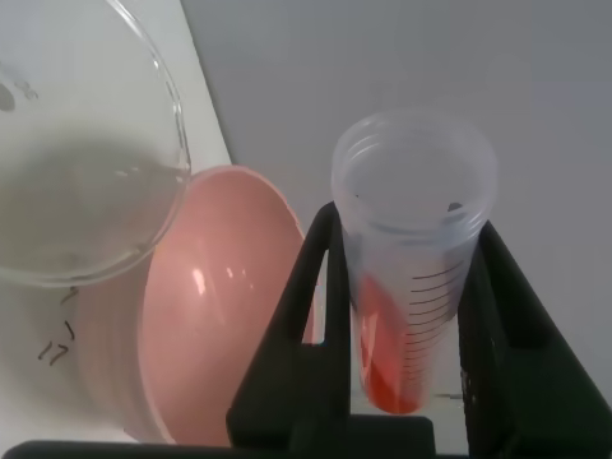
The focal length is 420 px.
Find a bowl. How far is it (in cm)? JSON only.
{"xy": [171, 323], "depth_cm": 22.9}
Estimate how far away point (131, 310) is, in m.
0.146
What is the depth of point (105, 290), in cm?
16.0
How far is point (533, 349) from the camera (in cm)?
7.7
